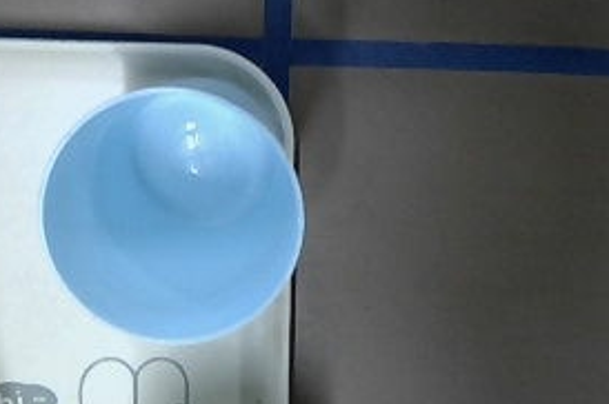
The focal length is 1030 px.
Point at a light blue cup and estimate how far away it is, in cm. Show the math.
Pixel: (174, 207)
Edge pixels: (80, 123), (264, 307)
Span in the image = √((264 - 80)² + (307 - 123)²) = 260 px
Physical span ≈ 8.2 cm
Distance = focal length × physical span / span in the image = 1030 × 8.2 / 260 = 32.5 cm
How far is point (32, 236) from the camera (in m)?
0.35
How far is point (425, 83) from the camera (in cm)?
34.4
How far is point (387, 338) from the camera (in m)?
0.36
